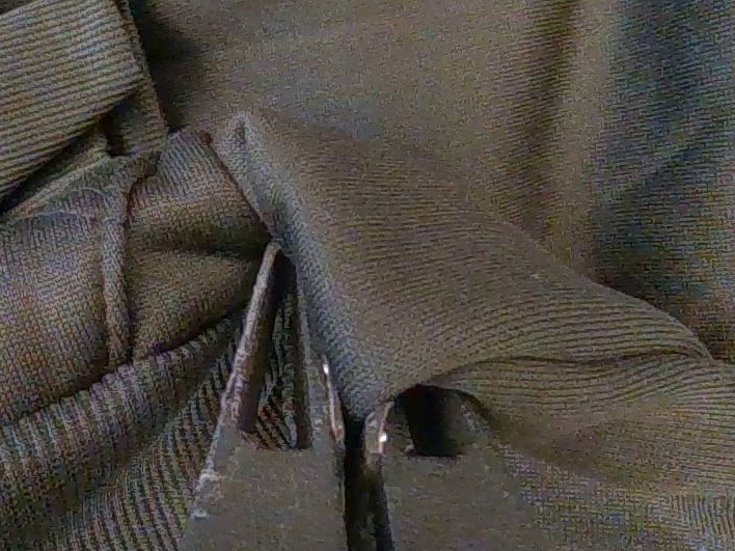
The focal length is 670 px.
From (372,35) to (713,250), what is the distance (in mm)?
84

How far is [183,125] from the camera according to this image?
0.15 m

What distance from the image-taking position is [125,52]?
0.459 ft

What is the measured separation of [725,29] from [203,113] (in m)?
0.11

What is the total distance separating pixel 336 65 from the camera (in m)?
0.15

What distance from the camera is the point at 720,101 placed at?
0.465ft

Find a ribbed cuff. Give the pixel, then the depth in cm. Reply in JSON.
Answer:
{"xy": [39, 78], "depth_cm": 13.9}

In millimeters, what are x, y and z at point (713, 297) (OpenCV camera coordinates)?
(70, 4, 147)

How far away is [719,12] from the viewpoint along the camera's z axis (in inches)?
5.53

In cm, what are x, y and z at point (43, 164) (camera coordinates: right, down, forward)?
(-7.6, -2.6, 14.8)

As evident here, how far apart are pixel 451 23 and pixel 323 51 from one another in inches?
1.12

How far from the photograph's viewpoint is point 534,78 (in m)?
0.15

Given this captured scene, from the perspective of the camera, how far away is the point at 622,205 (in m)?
0.15

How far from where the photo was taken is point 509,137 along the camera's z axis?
0.506 ft
